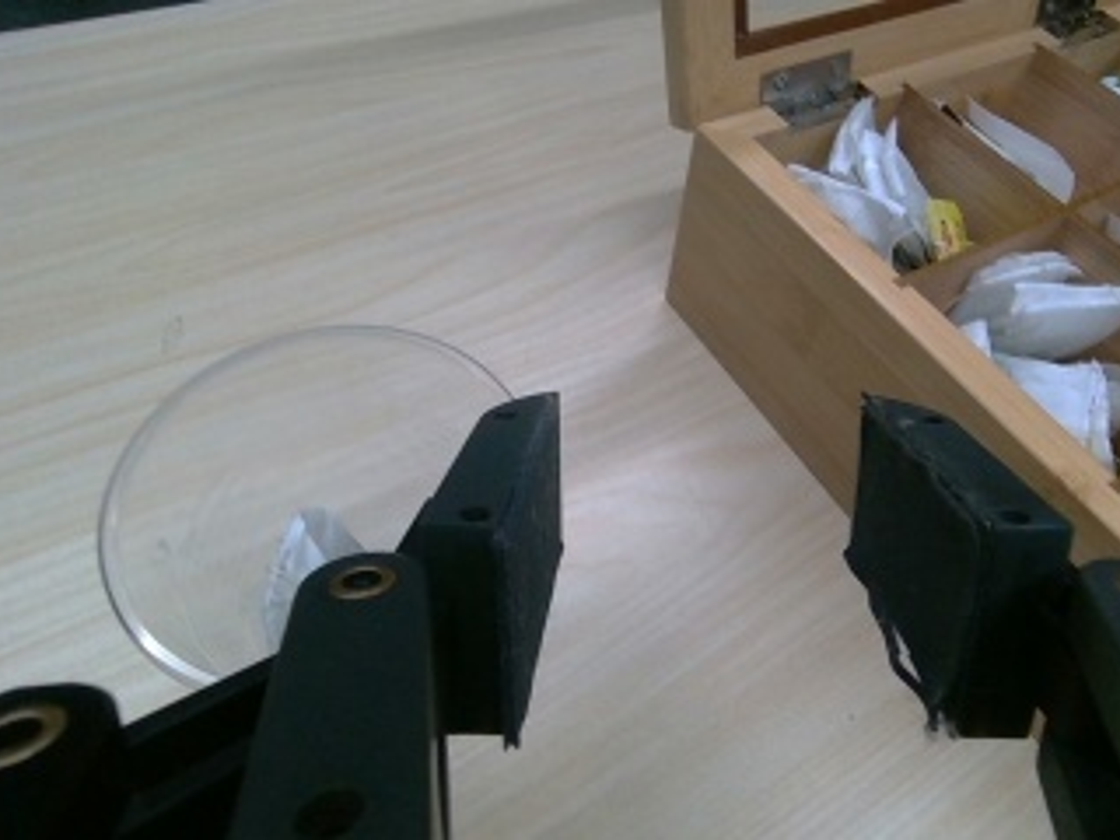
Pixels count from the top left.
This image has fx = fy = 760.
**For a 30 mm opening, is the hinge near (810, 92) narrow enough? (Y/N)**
Y

